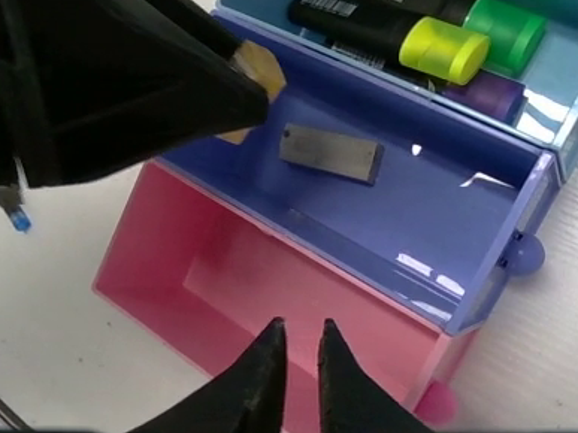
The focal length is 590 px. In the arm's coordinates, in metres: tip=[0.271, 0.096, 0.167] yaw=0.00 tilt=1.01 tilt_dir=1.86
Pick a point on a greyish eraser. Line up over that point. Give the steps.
Greyish eraser: pixel (330, 154)
Where the gripper would land: (401, 322)
Offset right in the picture ≈ -0.055 m
Offset up in the picture ≈ 0.084 m
Picture right, in the arm's axes = (cos(yaw), sin(yaw)) = (cos(0.00), sin(0.00)) = (1.000, 0.000)
Picture up, in the arm's axes = (-sin(yaw), cos(yaw)) = (0.000, 1.000)
Move = offset right × picture right + offset up × picture up = -0.055 × (1.000, 0.000) + 0.084 × (0.000, 1.000) = (-0.055, 0.084) m
Target = tip + move = (0.271, 0.096) + (-0.055, 0.084) = (0.216, 0.180) m
Distance to move = √((-0.055)² + 0.084²) = 0.100 m
Already lined up (within 0.02 m)? 0.100 ≥ 0.02, so no
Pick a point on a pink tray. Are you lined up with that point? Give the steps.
Pink tray: pixel (209, 273)
Where the gripper would land: (401, 322)
Offset right in the picture ≈ -0.137 m
Offset up in the picture ≈ 0.024 m
Picture right, in the arm's axes = (cos(yaw), sin(yaw)) = (cos(0.00), sin(0.00)) = (1.000, 0.000)
Picture up, in the arm's axes = (-sin(yaw), cos(yaw)) = (0.000, 1.000)
Move = offset right × picture right + offset up × picture up = -0.137 × (1.000, 0.000) + 0.024 × (0.000, 1.000) = (-0.137, 0.024) m
Target = tip + move = (0.271, 0.096) + (-0.137, 0.024) = (0.134, 0.120) m
Distance to move = √((-0.137)² + 0.024²) = 0.139 m
Lined up (within 0.02 m)? 0.139 ≥ 0.02, so no
